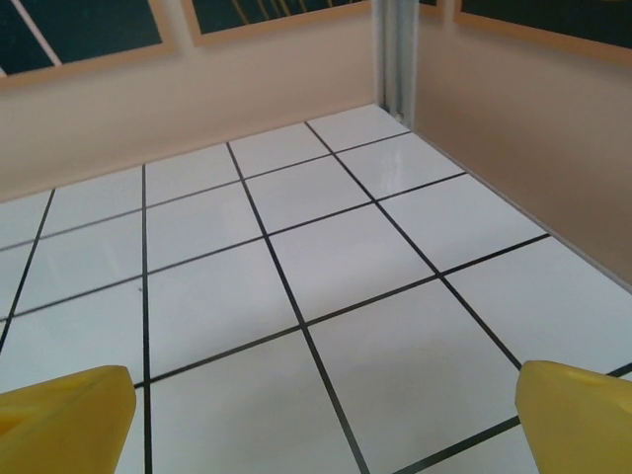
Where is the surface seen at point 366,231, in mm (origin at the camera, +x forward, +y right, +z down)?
(314, 41, -8)

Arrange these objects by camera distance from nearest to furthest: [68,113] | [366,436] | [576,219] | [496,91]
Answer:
[366,436] → [576,219] → [496,91] → [68,113]

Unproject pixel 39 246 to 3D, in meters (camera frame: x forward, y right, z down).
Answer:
(0.354, -0.253, 0.005)

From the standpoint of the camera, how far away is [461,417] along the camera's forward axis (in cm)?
19.5

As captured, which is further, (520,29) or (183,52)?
(183,52)

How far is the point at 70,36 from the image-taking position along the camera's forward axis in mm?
394

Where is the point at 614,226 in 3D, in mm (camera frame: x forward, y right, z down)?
(278, 215, -10)

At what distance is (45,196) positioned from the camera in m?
0.424

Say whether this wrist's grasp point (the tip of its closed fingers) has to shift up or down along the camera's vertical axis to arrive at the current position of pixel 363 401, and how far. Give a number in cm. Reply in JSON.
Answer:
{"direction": "down", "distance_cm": 5.1}

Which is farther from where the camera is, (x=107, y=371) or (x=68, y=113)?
(x=68, y=113)

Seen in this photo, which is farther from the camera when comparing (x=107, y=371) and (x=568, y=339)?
(x=568, y=339)

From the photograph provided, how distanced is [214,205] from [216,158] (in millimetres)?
97

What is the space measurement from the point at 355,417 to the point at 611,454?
151 mm

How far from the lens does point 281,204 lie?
0.356 m

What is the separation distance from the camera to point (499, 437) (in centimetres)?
18.5

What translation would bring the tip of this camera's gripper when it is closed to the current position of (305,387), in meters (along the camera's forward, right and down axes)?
(0.125, -0.008, 0.048)

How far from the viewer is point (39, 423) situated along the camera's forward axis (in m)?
0.066

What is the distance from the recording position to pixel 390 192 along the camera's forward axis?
352 millimetres

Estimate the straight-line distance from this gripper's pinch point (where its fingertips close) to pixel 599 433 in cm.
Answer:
5.4

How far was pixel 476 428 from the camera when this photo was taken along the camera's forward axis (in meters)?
0.190

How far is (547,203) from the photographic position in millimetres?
336

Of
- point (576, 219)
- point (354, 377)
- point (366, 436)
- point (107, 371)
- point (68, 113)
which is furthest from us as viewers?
point (68, 113)

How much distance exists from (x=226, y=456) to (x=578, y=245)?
0.300 metres

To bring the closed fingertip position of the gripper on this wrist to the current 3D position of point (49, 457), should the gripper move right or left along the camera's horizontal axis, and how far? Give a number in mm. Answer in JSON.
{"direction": "left", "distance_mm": 48}

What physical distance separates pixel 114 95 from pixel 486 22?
1.296 feet

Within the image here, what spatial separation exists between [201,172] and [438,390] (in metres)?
0.325

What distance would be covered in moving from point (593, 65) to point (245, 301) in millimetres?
296
